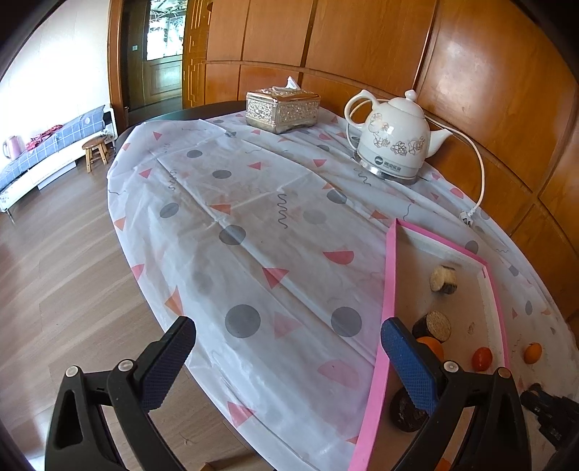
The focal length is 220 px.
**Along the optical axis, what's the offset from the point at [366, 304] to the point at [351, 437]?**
approx. -3.2 in

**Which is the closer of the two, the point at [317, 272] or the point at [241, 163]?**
the point at [317, 272]

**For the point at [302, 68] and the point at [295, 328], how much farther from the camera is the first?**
approx. 14.3 in

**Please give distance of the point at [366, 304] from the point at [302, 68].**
approx. 29.1 in

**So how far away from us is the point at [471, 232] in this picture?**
approx. 11.5 in

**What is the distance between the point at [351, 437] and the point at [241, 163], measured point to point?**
approx. 15.7 in

